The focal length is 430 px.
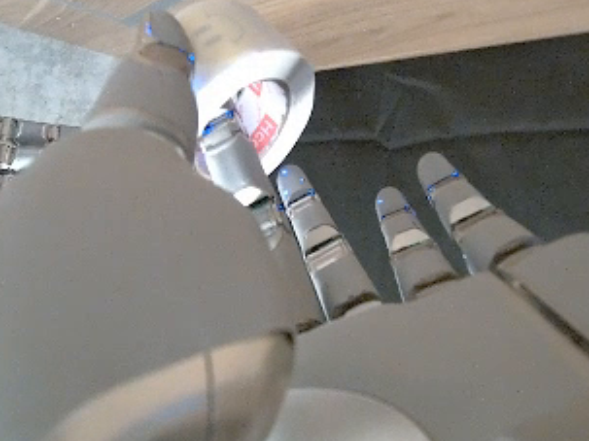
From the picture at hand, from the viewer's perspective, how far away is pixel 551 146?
16.35 inches

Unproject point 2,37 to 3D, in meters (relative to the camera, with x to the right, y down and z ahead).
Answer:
(-0.446, -0.258, 0.668)

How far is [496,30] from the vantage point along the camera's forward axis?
0.415m

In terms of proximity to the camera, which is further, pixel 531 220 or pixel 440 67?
pixel 440 67

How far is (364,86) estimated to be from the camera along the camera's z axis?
618mm

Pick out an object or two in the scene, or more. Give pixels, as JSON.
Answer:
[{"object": "sticker roll", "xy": [253, 67]}]

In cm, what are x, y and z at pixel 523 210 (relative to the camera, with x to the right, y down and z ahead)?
(23.5, -0.9, 43.6)

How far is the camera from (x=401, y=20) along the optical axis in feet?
1.395

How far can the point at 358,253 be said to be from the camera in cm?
62.1

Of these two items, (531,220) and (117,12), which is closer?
(531,220)

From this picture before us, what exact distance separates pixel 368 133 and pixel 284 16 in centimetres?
20.9

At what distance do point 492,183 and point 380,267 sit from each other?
186 mm

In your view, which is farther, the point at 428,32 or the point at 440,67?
the point at 440,67

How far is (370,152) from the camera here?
0.609 metres

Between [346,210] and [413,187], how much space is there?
12.3cm

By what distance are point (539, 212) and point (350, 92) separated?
319mm

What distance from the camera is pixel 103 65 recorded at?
768 millimetres

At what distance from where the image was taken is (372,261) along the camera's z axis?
0.601 m
